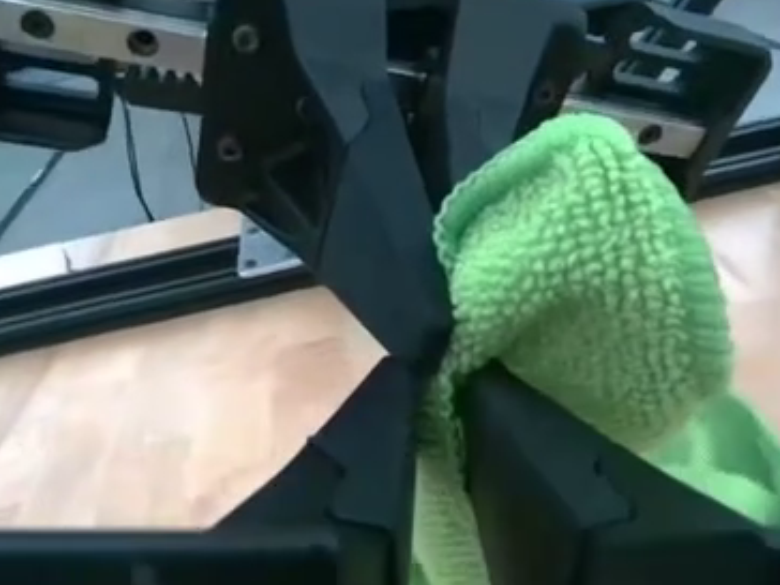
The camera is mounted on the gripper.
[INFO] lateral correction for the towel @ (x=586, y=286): Right.
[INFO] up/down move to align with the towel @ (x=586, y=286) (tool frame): Up by 0.02 meters.
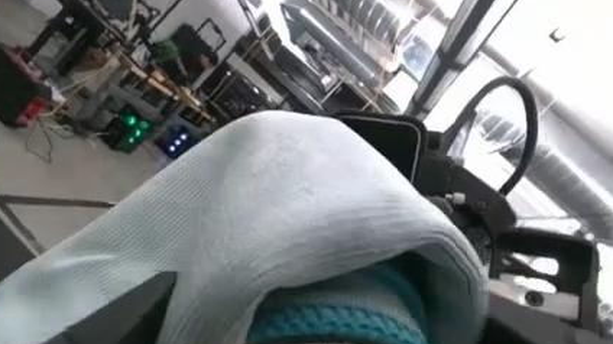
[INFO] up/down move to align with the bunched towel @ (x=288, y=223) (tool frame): Up by 0.03 meters.
